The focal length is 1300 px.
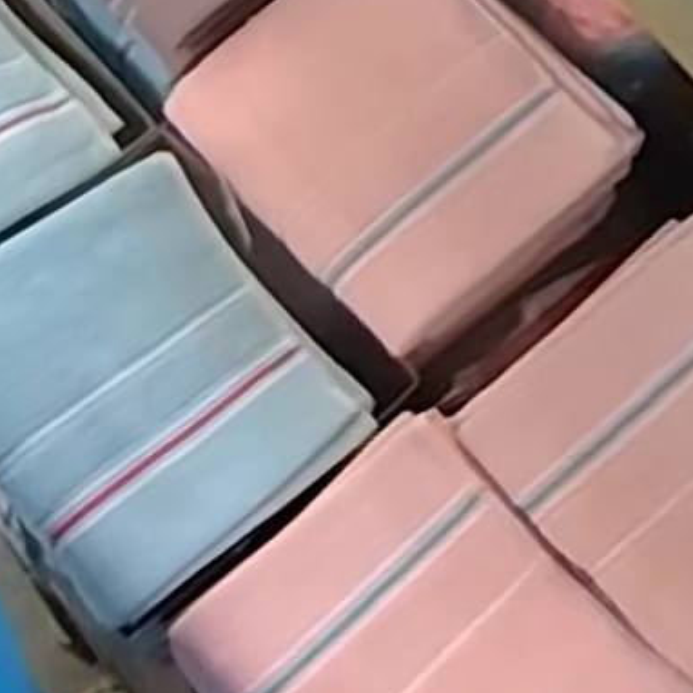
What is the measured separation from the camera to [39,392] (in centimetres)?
60.6

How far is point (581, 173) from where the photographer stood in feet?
2.12

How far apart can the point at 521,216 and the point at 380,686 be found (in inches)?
9.14

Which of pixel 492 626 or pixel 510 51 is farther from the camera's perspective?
pixel 510 51

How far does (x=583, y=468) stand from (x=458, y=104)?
194 millimetres

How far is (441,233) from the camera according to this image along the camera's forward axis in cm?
64.4

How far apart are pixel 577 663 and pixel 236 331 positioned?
22.5 cm

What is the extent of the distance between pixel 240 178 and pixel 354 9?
4.40 inches

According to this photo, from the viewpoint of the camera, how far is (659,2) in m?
0.64

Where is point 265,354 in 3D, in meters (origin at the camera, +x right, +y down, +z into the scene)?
(-0.041, 0.004, 0.655)

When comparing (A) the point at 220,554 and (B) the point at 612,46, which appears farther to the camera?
(B) the point at 612,46

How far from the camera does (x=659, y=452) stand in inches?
24.42

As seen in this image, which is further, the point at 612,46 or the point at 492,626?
the point at 612,46

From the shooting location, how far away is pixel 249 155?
26.57 inches

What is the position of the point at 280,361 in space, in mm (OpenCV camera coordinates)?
(-34, 8, 656)

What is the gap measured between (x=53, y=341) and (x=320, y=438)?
0.14 meters

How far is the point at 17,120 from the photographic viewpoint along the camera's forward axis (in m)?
0.69

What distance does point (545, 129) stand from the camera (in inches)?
25.76

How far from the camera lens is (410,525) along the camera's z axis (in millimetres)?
616

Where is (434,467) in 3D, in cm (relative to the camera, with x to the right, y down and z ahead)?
(4.1, 5.7, 62.8)

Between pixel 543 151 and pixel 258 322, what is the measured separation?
0.17m
